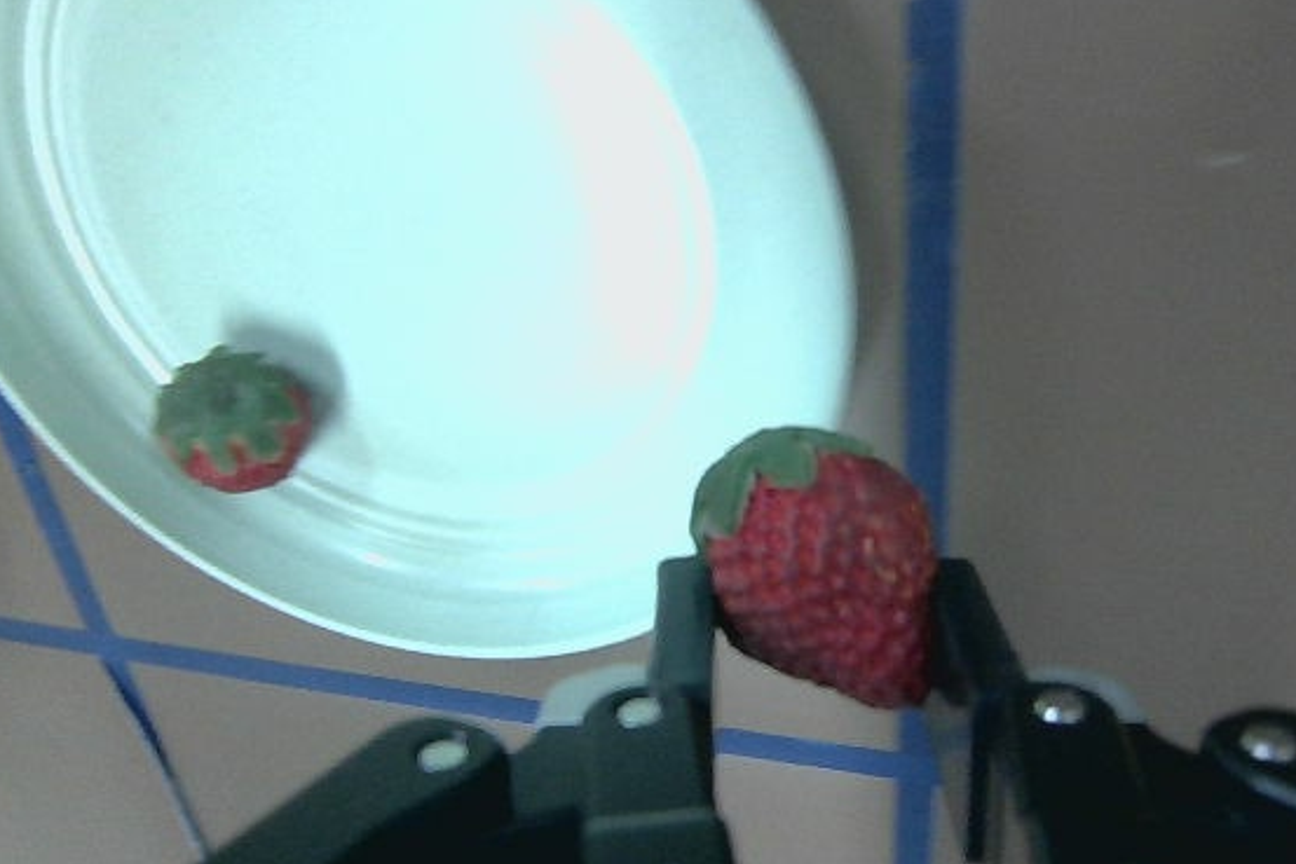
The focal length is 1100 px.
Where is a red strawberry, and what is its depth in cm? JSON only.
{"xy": [809, 530], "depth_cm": 13.4}
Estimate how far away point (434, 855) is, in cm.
9.8
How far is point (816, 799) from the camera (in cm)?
30.3
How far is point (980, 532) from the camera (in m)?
0.247
